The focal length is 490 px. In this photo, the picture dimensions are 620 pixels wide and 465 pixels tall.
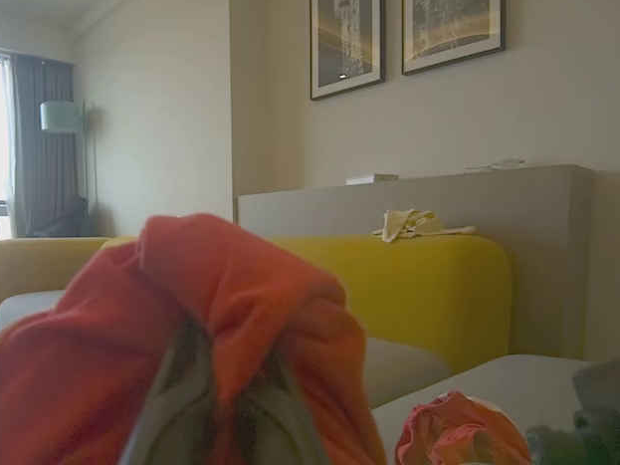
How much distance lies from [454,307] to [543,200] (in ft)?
1.370

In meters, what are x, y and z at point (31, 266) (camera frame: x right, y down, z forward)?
(-1.541, 0.184, 2.519)

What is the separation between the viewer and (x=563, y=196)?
1.478 meters

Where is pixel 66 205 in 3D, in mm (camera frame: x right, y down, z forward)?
(-1779, -203, 3384)

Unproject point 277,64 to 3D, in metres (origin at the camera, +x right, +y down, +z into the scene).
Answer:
(-0.180, -0.883, 2.621)

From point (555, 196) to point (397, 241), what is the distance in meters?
0.447

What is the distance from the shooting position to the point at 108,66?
322.5 centimetres

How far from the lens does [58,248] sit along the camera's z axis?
8.532 ft

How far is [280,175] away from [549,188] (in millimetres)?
1399

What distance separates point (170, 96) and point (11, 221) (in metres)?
1.600

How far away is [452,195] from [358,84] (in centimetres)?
86.9

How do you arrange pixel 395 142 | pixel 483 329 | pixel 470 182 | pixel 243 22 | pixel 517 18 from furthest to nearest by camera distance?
pixel 243 22 > pixel 395 142 > pixel 517 18 > pixel 470 182 > pixel 483 329

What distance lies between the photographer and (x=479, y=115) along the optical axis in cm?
197.5

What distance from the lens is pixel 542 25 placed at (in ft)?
6.038

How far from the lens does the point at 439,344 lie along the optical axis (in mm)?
1386

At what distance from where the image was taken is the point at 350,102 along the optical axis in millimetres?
2336

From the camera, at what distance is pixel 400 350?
4.324 ft

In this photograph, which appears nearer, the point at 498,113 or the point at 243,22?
the point at 498,113

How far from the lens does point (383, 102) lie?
7.311 feet

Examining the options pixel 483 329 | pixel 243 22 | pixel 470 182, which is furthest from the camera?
pixel 243 22

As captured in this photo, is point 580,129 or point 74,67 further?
point 74,67

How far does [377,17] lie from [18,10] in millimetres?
2569
